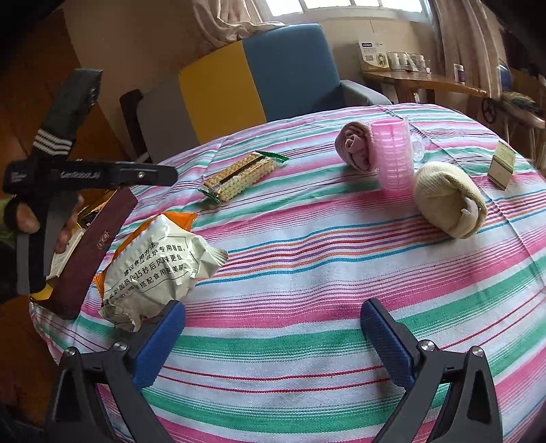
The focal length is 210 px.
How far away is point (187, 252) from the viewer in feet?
0.430

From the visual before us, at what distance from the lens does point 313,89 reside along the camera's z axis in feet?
2.426

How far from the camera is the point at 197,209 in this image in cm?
25.1

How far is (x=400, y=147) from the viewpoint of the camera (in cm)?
12.6

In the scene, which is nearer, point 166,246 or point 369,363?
point 369,363

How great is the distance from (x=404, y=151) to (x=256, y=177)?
6.74 inches

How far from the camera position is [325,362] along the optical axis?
94 millimetres

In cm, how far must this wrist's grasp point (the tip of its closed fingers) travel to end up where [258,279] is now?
2.2

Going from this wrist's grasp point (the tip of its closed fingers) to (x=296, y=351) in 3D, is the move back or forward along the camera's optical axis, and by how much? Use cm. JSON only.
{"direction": "back", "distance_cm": 2.6}

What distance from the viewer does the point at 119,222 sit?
1.012ft

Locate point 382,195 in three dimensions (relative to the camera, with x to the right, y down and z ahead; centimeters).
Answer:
(9.8, -3.9, 16.7)

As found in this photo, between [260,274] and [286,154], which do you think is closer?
[260,274]

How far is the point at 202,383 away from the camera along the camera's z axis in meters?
0.101

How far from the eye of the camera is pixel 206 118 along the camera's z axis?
2.910ft

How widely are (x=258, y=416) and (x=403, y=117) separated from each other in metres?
0.442

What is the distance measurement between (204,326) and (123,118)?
5.911 ft

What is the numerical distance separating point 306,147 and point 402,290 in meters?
0.238

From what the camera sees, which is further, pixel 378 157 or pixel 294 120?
pixel 294 120

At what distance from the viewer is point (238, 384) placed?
9.7 centimetres

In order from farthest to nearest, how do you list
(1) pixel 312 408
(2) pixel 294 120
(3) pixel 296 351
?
(2) pixel 294 120
(3) pixel 296 351
(1) pixel 312 408

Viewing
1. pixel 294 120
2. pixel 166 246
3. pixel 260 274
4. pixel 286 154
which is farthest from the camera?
pixel 294 120

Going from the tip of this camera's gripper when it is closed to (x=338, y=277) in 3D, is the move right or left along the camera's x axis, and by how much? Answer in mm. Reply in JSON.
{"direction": "right", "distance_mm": 41}

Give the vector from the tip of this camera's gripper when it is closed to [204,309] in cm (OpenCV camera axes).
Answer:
(-5.1, 1.5, 1.1)

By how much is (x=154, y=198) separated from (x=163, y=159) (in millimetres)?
939

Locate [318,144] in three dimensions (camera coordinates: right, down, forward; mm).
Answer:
(65, -134, 273)

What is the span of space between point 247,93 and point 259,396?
3.395 feet

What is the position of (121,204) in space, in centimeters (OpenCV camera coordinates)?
(-28.3, -6.5, 31.8)
